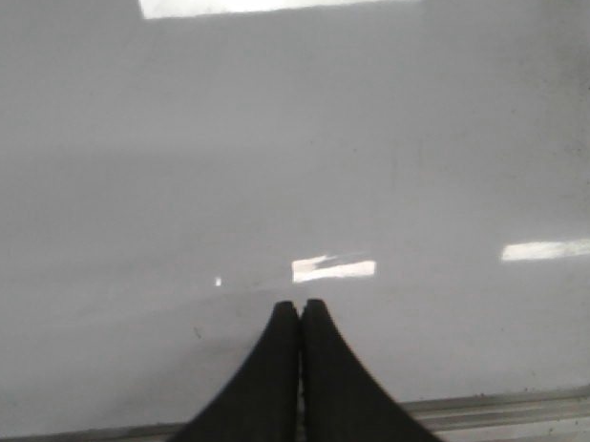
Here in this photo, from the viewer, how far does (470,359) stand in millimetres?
163

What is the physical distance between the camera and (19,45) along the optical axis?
5.99 inches

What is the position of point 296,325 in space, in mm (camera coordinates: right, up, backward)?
(0, -22, -100)

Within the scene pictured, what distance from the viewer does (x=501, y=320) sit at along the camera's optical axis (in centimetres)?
16.5

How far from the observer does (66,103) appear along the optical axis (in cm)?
15.5

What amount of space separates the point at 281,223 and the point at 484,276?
0.07m

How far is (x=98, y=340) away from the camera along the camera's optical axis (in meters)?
0.16

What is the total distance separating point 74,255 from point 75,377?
0.132 feet

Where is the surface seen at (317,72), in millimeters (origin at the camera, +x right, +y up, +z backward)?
(8, 51, -158)

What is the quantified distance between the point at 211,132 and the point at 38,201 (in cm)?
6.1

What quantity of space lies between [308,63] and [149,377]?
11.9cm

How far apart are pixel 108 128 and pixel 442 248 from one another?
0.399 ft

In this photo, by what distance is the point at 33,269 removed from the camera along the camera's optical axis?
157 mm

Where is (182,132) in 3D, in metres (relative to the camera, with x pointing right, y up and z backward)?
(-0.038, 0.030, -0.159)

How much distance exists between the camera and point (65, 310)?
15.8cm

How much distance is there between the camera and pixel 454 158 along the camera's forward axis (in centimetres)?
16.3

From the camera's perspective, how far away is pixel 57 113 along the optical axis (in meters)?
0.15

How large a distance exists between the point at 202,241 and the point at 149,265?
0.02 metres

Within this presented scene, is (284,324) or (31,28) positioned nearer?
(284,324)

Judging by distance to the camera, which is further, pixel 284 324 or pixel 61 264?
pixel 61 264

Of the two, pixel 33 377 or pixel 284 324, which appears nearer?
pixel 284 324
